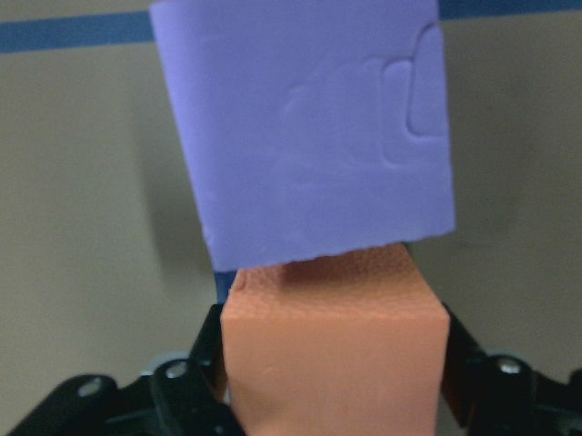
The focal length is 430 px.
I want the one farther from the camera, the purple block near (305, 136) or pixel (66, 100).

I think pixel (66, 100).

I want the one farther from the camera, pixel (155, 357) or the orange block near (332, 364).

I think pixel (155, 357).

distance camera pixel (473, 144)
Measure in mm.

About 152 mm from the camera.

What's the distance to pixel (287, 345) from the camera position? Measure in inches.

It's roughly 4.3 in from the lens.

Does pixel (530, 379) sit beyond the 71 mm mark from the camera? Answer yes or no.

Yes.

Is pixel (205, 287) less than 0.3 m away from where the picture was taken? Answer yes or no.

Yes.

